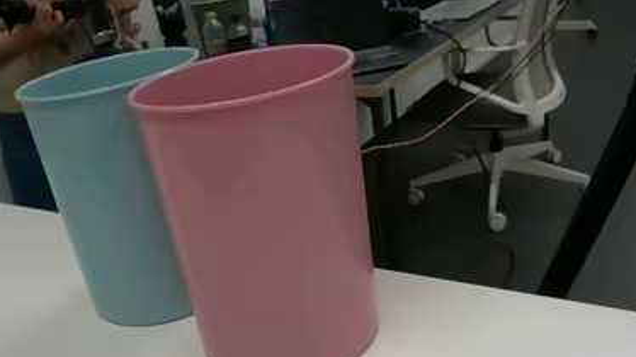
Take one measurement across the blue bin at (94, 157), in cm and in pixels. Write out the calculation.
Actual size ≈ 24.4 cm
Edge pixels: (107, 58), (107, 320)
Apparent size = 320 - 58 = 262 px
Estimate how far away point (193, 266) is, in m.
0.482
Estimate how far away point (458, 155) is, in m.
2.768
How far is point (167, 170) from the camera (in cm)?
44.7
